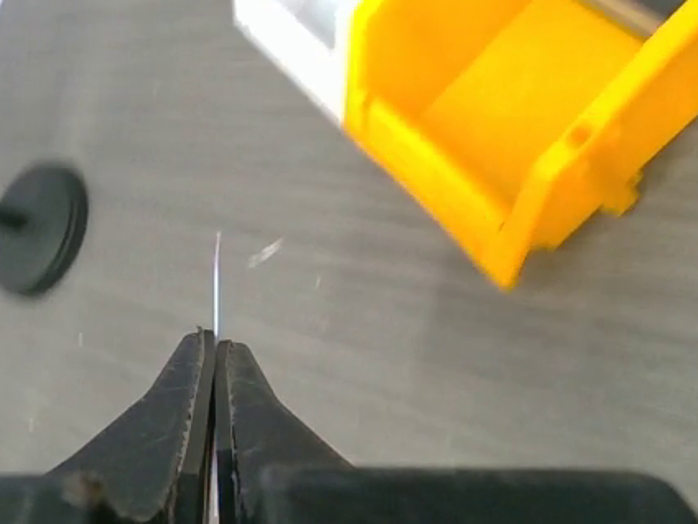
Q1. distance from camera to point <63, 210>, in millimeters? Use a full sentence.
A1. Point <63, 210> has a depth from the camera of 494 mm.

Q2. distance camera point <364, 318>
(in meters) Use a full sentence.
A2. The estimated depth of point <364, 318> from the camera is 0.365 m.

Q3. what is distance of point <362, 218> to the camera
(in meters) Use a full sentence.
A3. Measured from the camera, point <362, 218> is 0.382 m away.

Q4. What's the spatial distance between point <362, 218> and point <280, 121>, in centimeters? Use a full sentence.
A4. The distance separating point <362, 218> and point <280, 121> is roughly 9.2 cm.

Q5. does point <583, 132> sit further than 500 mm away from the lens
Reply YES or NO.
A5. NO.

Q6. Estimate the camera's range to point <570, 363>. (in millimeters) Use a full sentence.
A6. Measured from the camera, point <570, 363> is 312 mm away.

